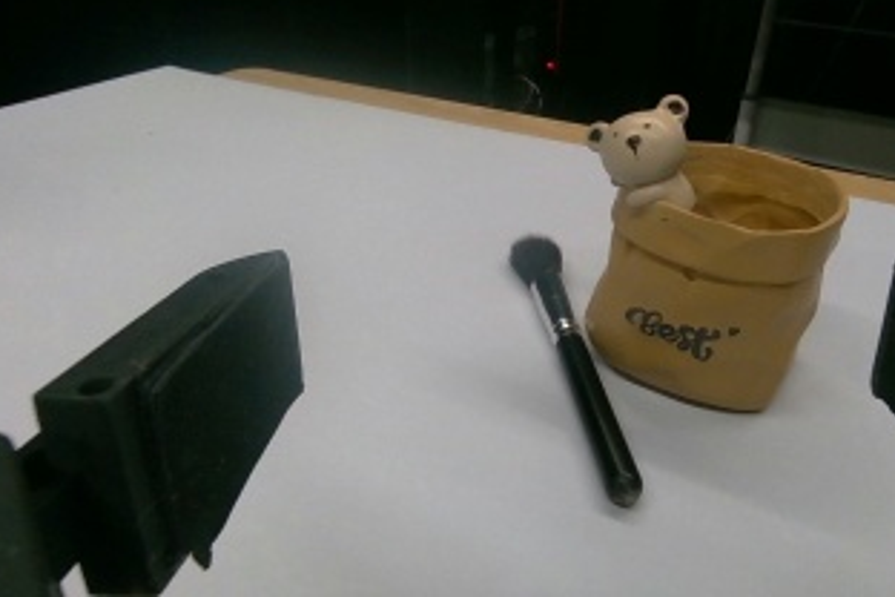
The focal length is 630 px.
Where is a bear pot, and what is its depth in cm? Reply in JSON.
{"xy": [715, 282], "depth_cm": 20.0}
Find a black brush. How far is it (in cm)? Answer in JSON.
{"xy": [578, 365], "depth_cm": 23.3}
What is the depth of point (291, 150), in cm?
45.0
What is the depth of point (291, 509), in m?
0.193
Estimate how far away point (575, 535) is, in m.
0.186
